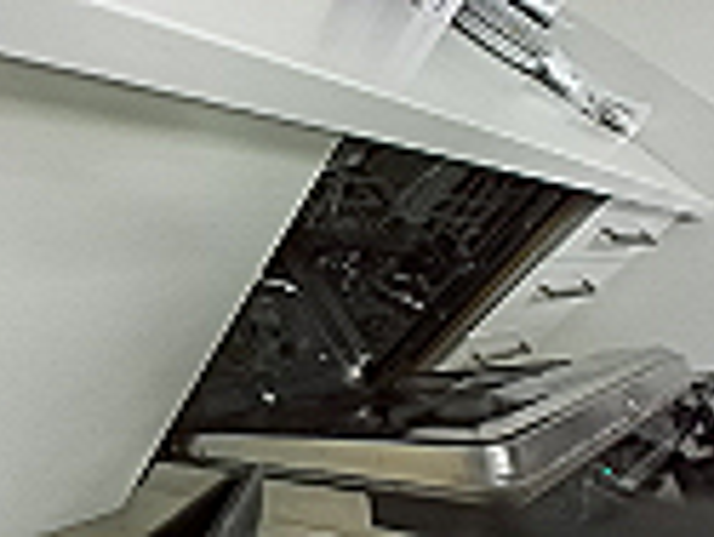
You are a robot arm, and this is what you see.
The real-world distance between the point at x=454, y=345 and the point at x=174, y=42 is approximately 96.3 centimetres.
The real-world distance between the point at x=648, y=88 and the point at x=482, y=328 is approximately 91.4 centimetres.
The real-world distance between the point at x=208, y=31 and the point at x=522, y=191 is approximately 77.5 centimetres.
Between the point at x=237, y=208 and the point at x=454, y=345, the object deeper in the scene is the point at x=454, y=345.
Subtracting the depth of the point at x=208, y=31 from that of the point at x=648, y=88 gives 122.2 centimetres.
